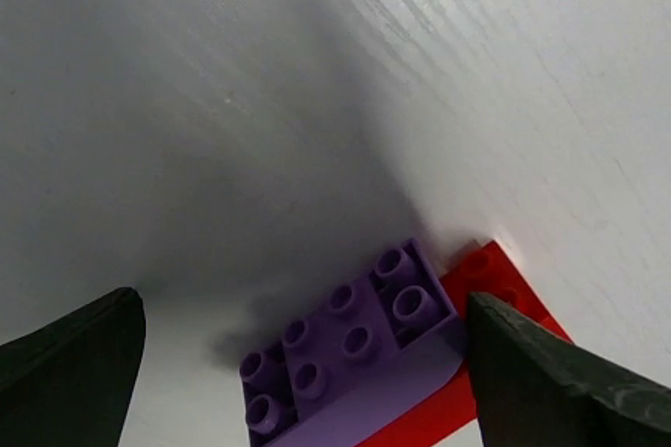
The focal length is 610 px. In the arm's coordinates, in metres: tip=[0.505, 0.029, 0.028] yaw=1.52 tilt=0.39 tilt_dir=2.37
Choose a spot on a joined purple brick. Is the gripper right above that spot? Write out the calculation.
Joined purple brick: at (381, 346)
Where the gripper would land: (290, 273)
Gap right in the image ≈ 0.015 m
Gap up in the image ≈ -0.002 m
Image right, in the arm's axes = (cos(yaw), sin(yaw)) = (cos(1.52), sin(1.52)) = (0.051, 0.999)
Image up, in the arm's axes = (-sin(yaw), cos(yaw)) = (-0.999, 0.051)
Move = gap right × image right + gap up × image up = 0.015 × (0.051, 0.999) + (-0.002) × (-0.999, 0.051) = (0.003, 0.015) m
New position = tip + move = (0.505, 0.029) + (0.003, 0.015) = (0.508, 0.044) m
Distance to move = √(0.003² + 0.015²) = 0.015 m
Lined up (within 0.02 m)? 0.015 < 0.02, so yes
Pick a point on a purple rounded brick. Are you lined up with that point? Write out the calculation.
Purple rounded brick: at (415, 307)
Where the gripper would land: (290, 273)
Gap right in the image ≈ 0.025 m
Gap up in the image ≈ 0.003 m
Image right, in the arm's axes = (cos(yaw), sin(yaw)) = (cos(1.52), sin(1.52)) = (0.051, 0.999)
Image up, in the arm's axes = (-sin(yaw), cos(yaw)) = (-0.999, 0.051)
Move = gap right × image right + gap up × image up = 0.025 × (0.051, 0.999) + 0.003 × (-0.999, 0.051) = (-0.002, 0.025) m
New position = tip + move = (0.505, 0.029) + (-0.002, 0.025) = (0.503, 0.054) m
Distance to move = √((-0.002)² + 0.025²) = 0.025 m
Lined up (within 0.02 m)? 0.025 ≥ 0.02, so no
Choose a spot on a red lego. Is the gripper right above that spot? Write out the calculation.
Red lego: at (485, 269)
Where the gripper would land: (290, 273)
Gap right in the image ≈ 0.051 m
Gap up in the image ≈ 0.000 m
Image right, in the arm's axes = (cos(yaw), sin(yaw)) = (cos(1.52), sin(1.52)) = (0.051, 0.999)
Image up, in the arm's axes = (-sin(yaw), cos(yaw)) = (-0.999, 0.051)
Move = gap right × image right + gap up × image up = 0.051 × (0.051, 0.999) + 0.000 × (-0.999, 0.051) = (0.003, 0.051) m
New position = tip + move = (0.505, 0.029) + (0.003, 0.051) = (0.508, 0.080) m
Distance to move = √(0.003² + 0.051²) = 0.051 m
Lined up (within 0.02 m)? 0.051 ≥ 0.02, so no
